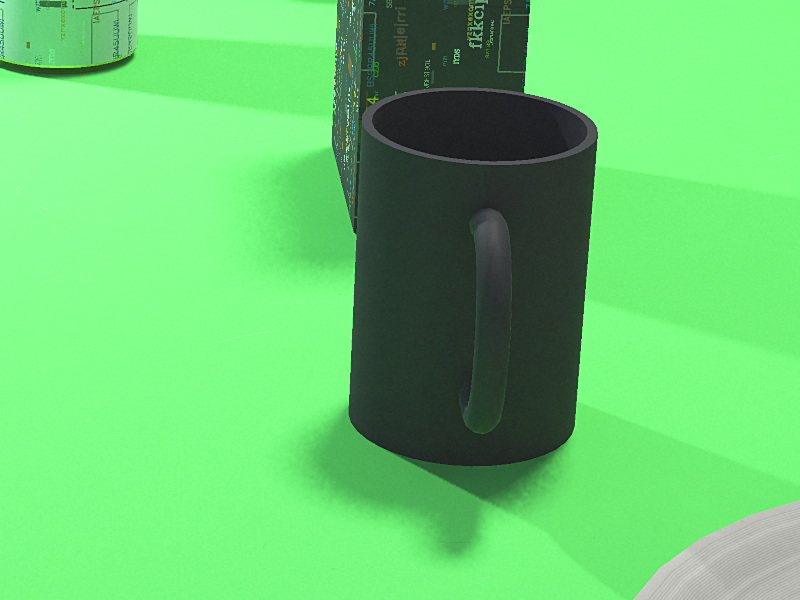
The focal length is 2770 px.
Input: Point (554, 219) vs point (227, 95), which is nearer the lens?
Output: point (554, 219)
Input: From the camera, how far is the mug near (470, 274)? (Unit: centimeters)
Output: 78.8 cm
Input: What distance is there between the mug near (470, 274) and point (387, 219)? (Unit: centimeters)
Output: 2.9 cm
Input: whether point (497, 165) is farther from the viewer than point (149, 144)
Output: nope
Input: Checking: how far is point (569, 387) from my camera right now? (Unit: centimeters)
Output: 82.2 cm
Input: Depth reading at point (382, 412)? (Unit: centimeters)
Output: 81.6 cm
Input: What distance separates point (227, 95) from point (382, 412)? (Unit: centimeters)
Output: 32.8 cm
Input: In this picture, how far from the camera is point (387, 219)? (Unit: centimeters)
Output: 79.4 cm
